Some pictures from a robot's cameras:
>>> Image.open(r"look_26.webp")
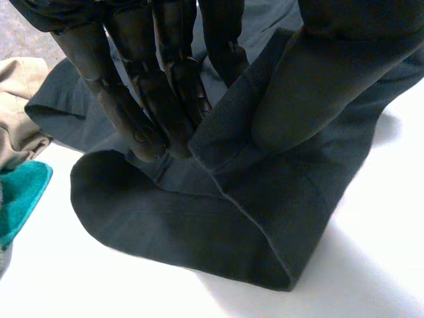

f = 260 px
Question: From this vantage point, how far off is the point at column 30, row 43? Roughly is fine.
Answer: approx. 0.58 metres

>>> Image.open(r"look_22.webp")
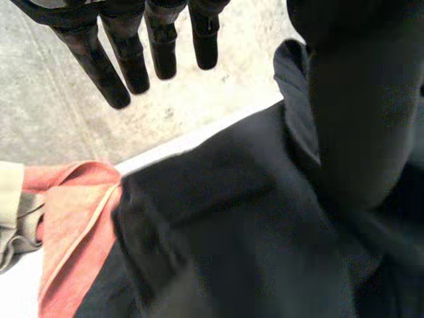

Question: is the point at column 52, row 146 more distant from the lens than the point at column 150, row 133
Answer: no

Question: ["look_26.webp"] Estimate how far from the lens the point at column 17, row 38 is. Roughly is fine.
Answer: approx. 0.57 metres

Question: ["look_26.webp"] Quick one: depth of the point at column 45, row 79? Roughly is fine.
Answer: approx. 0.40 metres

